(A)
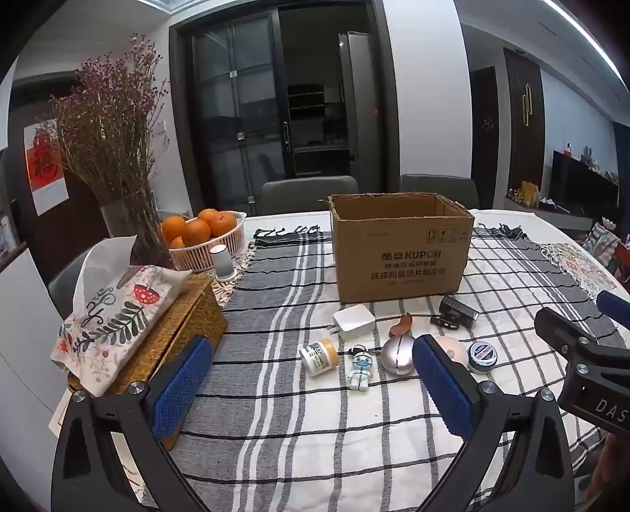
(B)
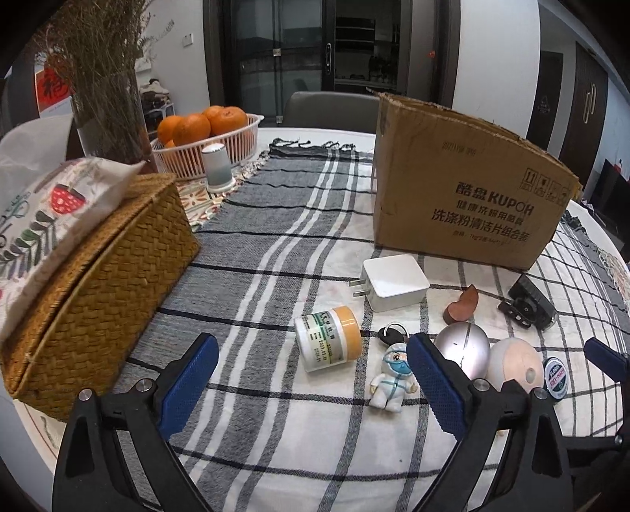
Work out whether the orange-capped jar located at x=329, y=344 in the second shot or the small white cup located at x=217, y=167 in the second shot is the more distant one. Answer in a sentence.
My answer is the small white cup.

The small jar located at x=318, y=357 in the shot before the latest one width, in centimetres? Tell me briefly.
Approximately 4.4 cm.

